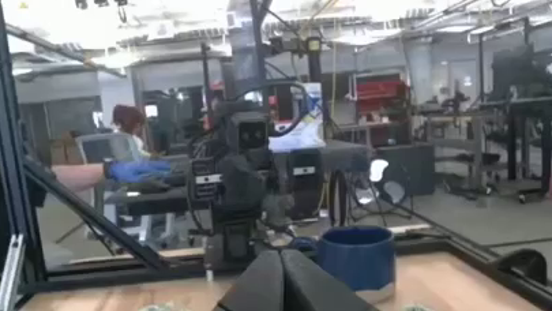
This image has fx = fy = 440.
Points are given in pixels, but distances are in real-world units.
<question>How far apart, point to point, are the point at (x=34, y=4) and the point at (x=158, y=284)?</question>
<answer>4.01 meters</answer>
<question>How far away from the viewer does the point at (x=81, y=0) sit?</question>
<answer>3.92 meters</answer>
<question>How much distance separates the camera from the point at (x=34, y=4)?</question>
<answer>3.83 meters</answer>
<question>What's the camera-distance offset of the point at (x=119, y=74) beyond the point at (x=89, y=149)?</question>
<answer>1.58 meters</answer>
<question>Please give distance of the point at (x=81, y=0) from the point at (x=89, y=149).</question>
<answer>2.10 meters</answer>
<question>What's the spatial distance between the point at (x=393, y=10) and the point at (x=119, y=74)?</question>
<answer>2.61 meters</answer>
<question>Is distance camera to the point at (x=393, y=10) smaller than 1.9 meters? Reply YES or NO.</question>
<answer>NO</answer>
